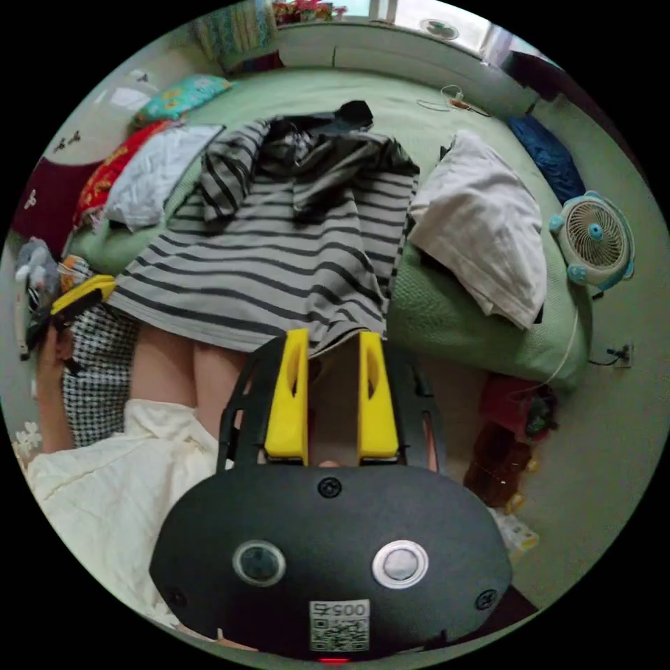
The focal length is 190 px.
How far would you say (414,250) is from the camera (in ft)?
0.807

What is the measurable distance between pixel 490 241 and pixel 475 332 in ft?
0.460

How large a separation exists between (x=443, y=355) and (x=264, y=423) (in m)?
0.310

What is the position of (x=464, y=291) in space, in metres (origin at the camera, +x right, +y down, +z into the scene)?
(0.189, -0.071, 0.251)

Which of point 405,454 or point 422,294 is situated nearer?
point 405,454

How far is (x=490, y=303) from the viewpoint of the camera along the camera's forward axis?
22.7cm

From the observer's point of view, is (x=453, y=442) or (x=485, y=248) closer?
(x=485, y=248)

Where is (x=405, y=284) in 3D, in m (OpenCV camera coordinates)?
(0.093, -0.075, 0.252)

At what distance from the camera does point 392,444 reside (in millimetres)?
61

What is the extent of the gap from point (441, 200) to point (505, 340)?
0.246 meters

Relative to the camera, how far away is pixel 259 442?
0.060 metres

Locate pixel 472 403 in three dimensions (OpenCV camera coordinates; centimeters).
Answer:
(57.3, 27.5, 68.9)

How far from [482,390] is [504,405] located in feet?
0.583

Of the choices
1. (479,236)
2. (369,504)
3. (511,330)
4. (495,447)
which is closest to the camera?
(369,504)

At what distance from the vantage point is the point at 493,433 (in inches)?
24.37

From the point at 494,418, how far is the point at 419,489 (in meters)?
0.826

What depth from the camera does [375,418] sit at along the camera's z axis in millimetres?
69

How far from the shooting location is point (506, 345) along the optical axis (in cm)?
26.4

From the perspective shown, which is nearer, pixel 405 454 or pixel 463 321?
pixel 405 454

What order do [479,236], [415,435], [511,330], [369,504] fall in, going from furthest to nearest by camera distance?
1. [511,330]
2. [479,236]
3. [415,435]
4. [369,504]

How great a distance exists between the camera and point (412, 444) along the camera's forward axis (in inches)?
2.36

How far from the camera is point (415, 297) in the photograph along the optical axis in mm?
255

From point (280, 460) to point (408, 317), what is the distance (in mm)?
251
